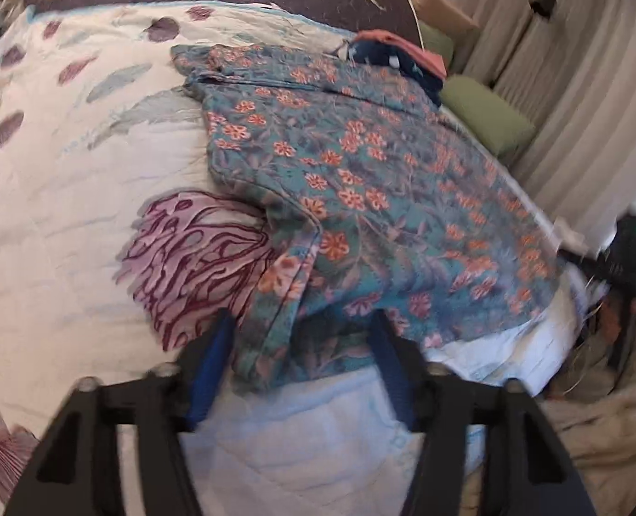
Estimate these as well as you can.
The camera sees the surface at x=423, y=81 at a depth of 518 millimeters.
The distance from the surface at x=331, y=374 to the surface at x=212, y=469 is 66 millimeters.
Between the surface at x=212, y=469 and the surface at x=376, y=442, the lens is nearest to the surface at x=212, y=469.
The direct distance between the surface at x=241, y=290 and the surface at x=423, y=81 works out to 633 millimeters.
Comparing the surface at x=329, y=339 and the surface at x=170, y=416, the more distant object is the surface at x=329, y=339.
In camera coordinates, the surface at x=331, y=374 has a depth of 117 millimeters.
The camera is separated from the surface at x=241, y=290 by 125 millimeters.
